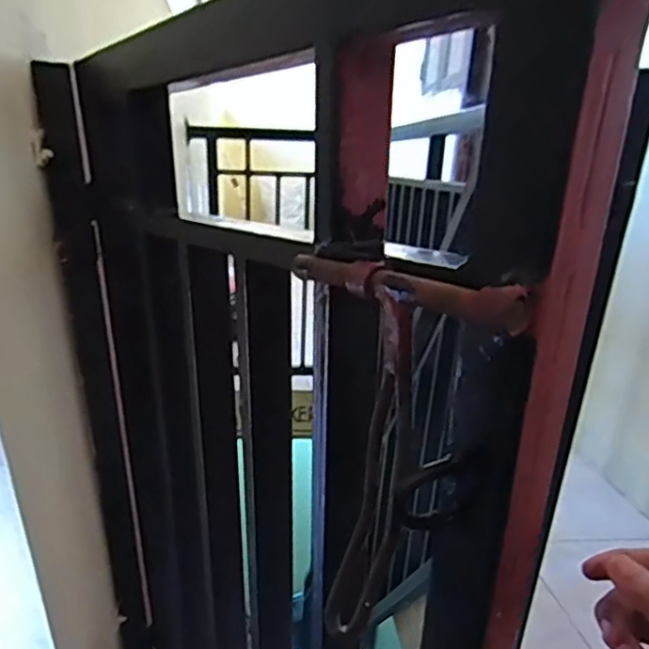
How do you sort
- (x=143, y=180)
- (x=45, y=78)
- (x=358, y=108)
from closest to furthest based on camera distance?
(x=358, y=108) → (x=143, y=180) → (x=45, y=78)

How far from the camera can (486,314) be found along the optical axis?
0.770 feet

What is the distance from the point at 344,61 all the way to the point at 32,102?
45.2 centimetres

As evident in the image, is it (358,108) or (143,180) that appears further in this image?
(143,180)

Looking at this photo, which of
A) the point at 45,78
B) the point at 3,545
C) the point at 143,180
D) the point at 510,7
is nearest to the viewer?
the point at 510,7

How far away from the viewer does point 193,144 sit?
2.276 m

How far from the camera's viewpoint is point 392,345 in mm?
281

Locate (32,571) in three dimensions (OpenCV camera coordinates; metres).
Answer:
(-0.272, 0.228, 0.508)

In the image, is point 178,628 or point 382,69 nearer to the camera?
point 382,69

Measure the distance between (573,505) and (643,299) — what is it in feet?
1.880

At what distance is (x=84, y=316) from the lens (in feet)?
2.327

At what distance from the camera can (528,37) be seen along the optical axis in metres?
0.247

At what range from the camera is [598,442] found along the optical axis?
1733 mm

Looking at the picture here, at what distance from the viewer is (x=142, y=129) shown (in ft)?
1.809

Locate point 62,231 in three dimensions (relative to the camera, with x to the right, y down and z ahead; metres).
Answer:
(-0.290, -0.095, 0.686)

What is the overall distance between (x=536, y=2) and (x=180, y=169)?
217.2 centimetres

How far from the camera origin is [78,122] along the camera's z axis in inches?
26.09

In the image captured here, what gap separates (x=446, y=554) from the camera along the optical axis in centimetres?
28.3

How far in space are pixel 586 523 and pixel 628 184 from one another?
3.839 ft

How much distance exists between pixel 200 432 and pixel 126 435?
0.837 ft

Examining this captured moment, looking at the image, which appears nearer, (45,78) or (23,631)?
(23,631)

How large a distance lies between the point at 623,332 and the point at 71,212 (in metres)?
1.495

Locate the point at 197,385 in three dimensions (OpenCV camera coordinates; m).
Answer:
(-0.111, 0.056, 0.516)
